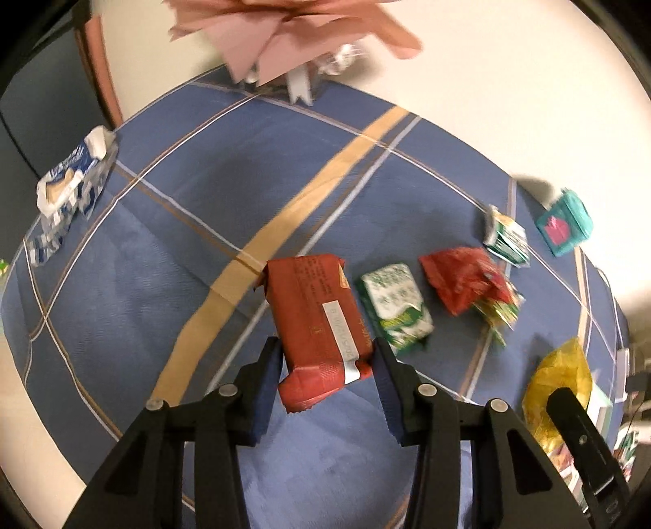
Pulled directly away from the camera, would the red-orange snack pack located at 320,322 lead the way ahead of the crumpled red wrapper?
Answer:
No.
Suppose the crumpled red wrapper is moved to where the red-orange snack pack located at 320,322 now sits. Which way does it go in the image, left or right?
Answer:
Left.
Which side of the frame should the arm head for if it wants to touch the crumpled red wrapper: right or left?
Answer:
Right.
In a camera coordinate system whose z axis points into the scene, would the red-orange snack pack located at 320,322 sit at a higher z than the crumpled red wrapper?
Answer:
No.
